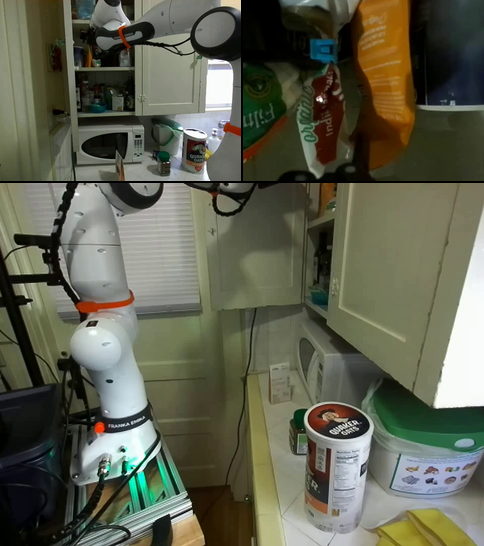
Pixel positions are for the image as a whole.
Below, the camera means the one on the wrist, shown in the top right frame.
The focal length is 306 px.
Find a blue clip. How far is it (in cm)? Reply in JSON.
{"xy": [323, 51], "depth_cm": 19.7}
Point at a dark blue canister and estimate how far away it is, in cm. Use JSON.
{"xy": [463, 49], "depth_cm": 23.7}
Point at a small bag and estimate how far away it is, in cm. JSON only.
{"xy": [328, 120], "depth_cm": 23.8}
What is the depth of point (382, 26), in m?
0.212
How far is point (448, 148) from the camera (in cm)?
37.6
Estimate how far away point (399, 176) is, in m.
0.488
